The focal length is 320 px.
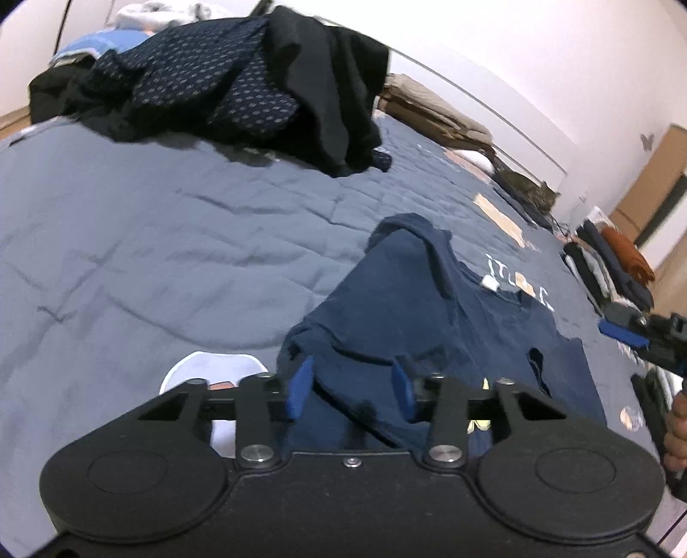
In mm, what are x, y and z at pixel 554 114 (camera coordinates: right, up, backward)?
(1211, 1013, -1453)

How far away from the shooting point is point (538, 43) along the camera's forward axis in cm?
121.8

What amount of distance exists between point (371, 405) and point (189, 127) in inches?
15.03

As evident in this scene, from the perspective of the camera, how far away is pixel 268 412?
7.9cm

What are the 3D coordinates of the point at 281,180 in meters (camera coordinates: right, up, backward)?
(-0.087, 0.125, -0.373)

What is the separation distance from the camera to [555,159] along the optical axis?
1592 mm

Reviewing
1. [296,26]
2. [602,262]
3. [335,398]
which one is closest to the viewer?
[335,398]

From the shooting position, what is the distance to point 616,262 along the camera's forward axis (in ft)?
2.487

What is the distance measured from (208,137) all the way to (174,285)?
0.851 feet

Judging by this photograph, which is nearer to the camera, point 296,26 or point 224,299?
point 224,299

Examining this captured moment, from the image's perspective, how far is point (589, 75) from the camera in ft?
4.101

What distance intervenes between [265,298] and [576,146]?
215.9 cm

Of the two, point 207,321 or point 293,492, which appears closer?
point 293,492

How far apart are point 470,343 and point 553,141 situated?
6.169 ft

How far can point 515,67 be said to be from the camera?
4.359 feet

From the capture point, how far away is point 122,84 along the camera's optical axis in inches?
10.11

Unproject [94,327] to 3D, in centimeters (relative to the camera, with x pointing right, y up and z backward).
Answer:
(-15.5, -2.7, -14.5)

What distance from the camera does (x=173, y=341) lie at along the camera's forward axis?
0.172m

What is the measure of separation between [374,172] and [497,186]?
1.015 m

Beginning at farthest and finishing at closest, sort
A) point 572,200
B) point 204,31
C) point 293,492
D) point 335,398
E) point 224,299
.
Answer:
point 572,200
point 204,31
point 224,299
point 335,398
point 293,492

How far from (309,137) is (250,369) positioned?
0.339 m

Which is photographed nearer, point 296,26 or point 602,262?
point 296,26

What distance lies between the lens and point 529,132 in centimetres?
152.2
